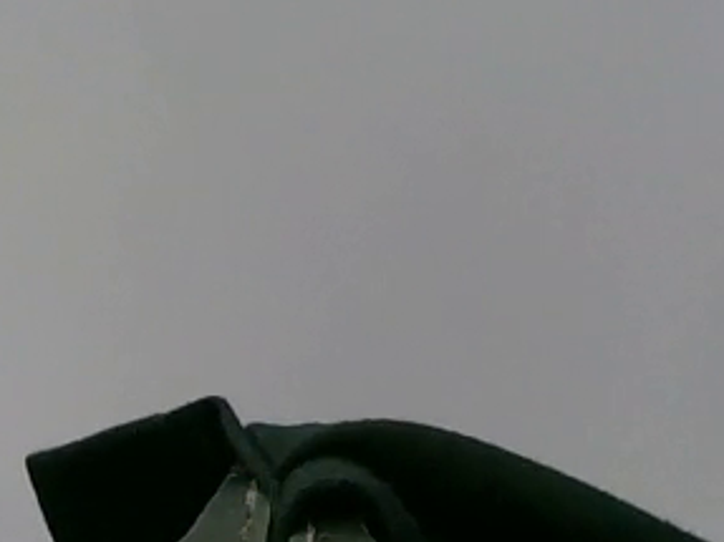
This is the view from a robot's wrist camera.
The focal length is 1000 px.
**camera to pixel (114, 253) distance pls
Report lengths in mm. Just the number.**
854

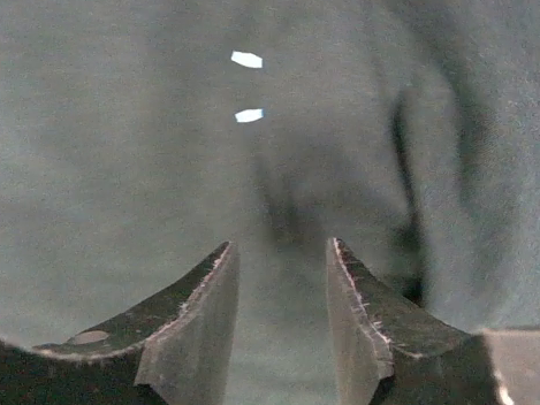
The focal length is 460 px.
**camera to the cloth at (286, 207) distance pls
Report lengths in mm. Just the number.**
177

